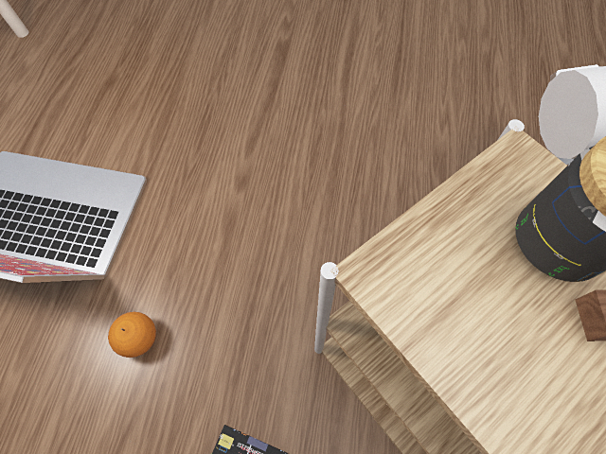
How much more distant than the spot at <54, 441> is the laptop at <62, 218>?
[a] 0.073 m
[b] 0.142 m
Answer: [b]
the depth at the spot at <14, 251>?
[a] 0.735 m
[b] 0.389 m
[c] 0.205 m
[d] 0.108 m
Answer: [a]
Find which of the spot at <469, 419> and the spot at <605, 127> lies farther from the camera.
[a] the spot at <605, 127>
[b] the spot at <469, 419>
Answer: [a]
